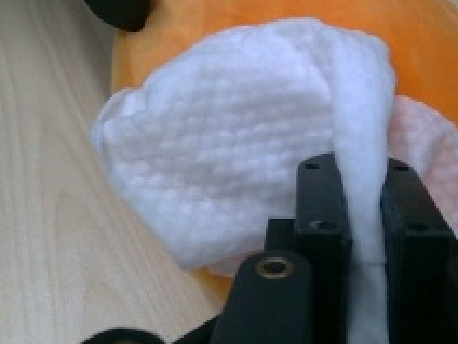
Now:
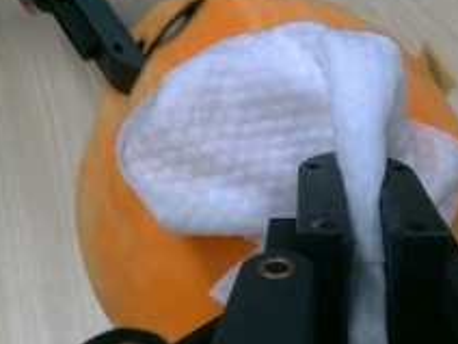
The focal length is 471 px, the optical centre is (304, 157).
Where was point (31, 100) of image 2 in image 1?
out of view
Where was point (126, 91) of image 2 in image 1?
moved
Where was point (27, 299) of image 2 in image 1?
out of view
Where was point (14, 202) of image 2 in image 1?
out of view
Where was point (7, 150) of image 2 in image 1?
out of view
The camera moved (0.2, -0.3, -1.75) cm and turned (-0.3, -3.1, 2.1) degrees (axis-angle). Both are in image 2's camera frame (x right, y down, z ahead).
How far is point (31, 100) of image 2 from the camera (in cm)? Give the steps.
Same point in image 1: out of view, so can't triangulate
Depth ≈ 25.2 cm
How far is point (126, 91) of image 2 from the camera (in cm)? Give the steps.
Same point in image 1: it moved, so can't triangulate
Depth ≈ 15.7 cm
